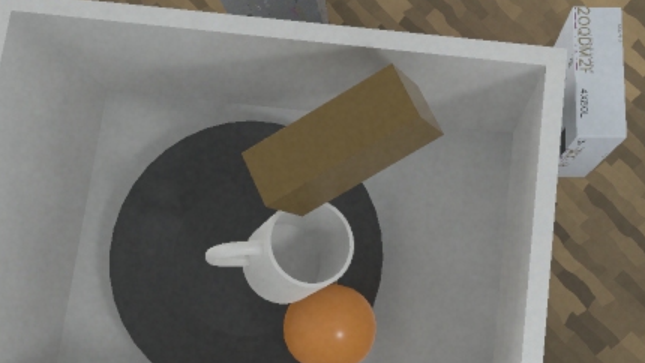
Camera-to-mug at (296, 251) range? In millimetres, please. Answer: 765
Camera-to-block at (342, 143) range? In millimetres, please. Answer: 623
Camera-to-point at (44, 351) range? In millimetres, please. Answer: 821
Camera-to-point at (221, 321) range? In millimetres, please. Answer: 842
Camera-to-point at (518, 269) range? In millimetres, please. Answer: 685
